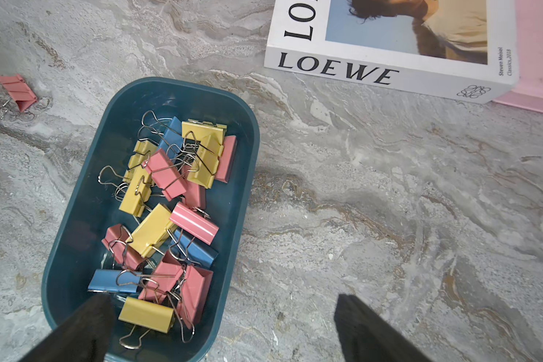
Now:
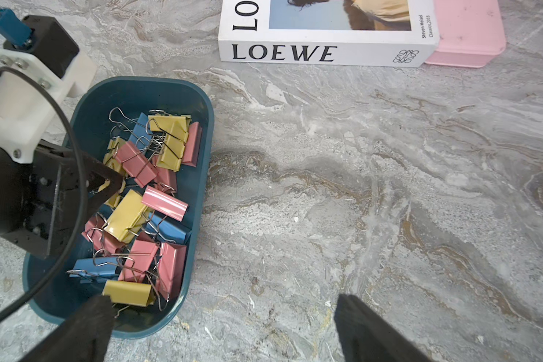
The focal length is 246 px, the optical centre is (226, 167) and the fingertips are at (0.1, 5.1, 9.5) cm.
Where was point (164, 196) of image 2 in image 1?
[194, 214]
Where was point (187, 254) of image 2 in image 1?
[212, 281]
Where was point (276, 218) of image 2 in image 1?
[309, 252]
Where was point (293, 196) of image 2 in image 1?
[329, 230]
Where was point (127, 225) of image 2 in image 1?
[152, 241]
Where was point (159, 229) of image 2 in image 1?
[184, 249]
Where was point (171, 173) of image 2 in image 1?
[202, 189]
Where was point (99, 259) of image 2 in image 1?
[121, 276]
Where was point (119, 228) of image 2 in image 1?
[143, 243]
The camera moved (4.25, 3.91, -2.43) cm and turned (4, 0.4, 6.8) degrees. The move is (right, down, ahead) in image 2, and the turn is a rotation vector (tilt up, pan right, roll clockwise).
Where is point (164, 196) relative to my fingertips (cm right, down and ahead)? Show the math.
Match in image 1: (194, 214)
Lens distortion: small
Without the rotation = (194, 214) rotated by (-4, -0.4, -6.8) degrees = (199, 236)
Parallax in y = 236 - 196 = 40 px
Pixels from centre = 236 - 167 = 69 px
Depth = (focal length × move down - pixels from centre × move ahead) / parallax = (246 × 3.91 - 69 × (-2.43)) / 40 = (961.86 - (-167.67)) / 40 = 1129.53 / 40 = 28.2 cm
Right of the camera ≈ -7.0 cm
Down from the camera ≈ 3.0 cm
From the fingertips = (right, down, depth) - fingertips = (-7.0, 3.0, 28.2) - (0.1, 5.1, 9.5) = (-7.1, -2.1, 18.7) cm
Between the fingers? no
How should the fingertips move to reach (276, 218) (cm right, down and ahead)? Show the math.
Match in image 1: (309, 252)
Lens distortion: small
Without the rotation = (309, 252) rotated by (-4, -0.4, -6.8) degrees = (320, 261)
Parallax in x = 320 - 276 = 44 px
Pixels from centre = 320 - 226 = 94 px
Depth = (focal length × move right - pixels from centre × move ahead) / parallax = (246 × 4.25 - 94 × (-2.43)) / 44 = (1045.5 - (-228.42)) / 44 = 1273.92 / 44 = 29.0 cm
Right of the camera ≈ 6.0 cm
Down from the camera ≈ 5.6 cm
From the fingertips = (right, down, depth) - fingertips = (6.0, 5.6, 29.0) - (0.1, 5.1, 9.5) = (5.9, 0.5, 19.5) cm
Between the fingers? no
